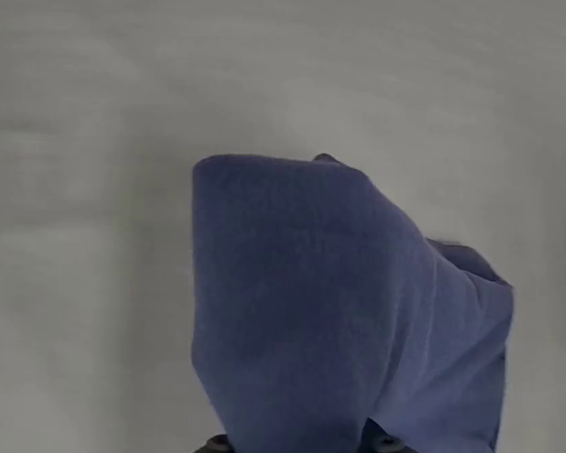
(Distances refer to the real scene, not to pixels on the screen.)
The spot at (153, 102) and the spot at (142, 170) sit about 0.053 m from each other.
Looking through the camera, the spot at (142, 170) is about 0.234 m away.
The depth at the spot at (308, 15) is 0.299 m.
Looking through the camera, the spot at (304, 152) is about 0.254 m away.
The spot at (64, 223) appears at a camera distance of 0.215 m.
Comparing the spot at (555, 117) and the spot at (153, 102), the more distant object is the spot at (555, 117).
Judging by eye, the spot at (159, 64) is 0.262 m from the camera.
